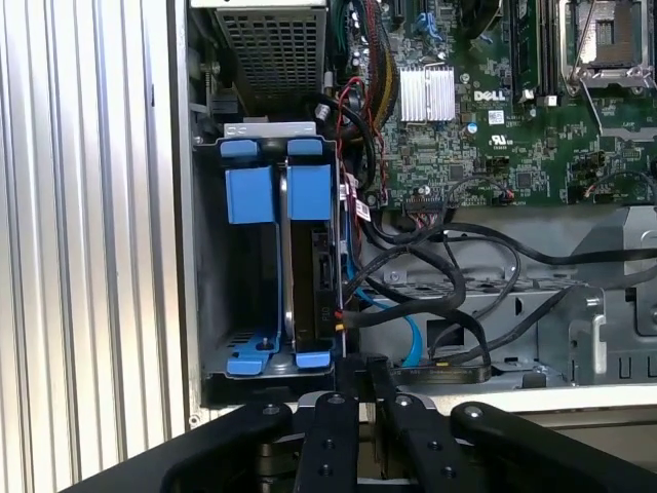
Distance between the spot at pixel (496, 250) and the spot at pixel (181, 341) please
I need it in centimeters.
27.4 centimeters or so.
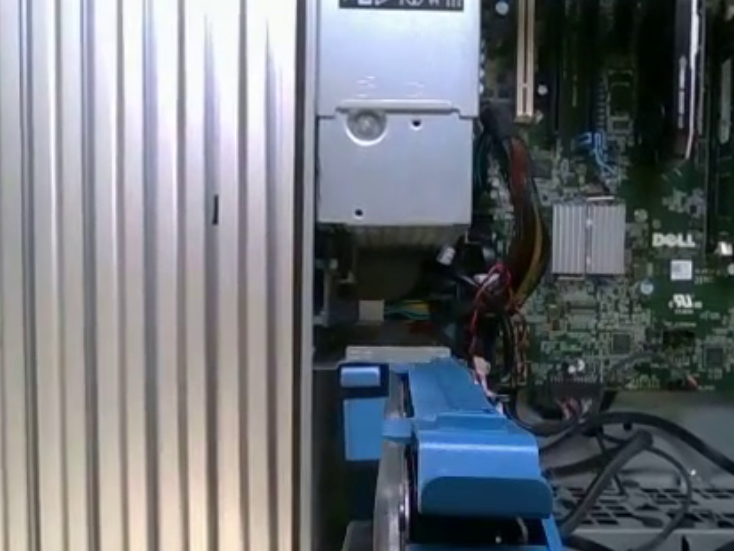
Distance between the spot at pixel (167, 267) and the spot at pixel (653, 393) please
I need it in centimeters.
31.9 centimeters or so.
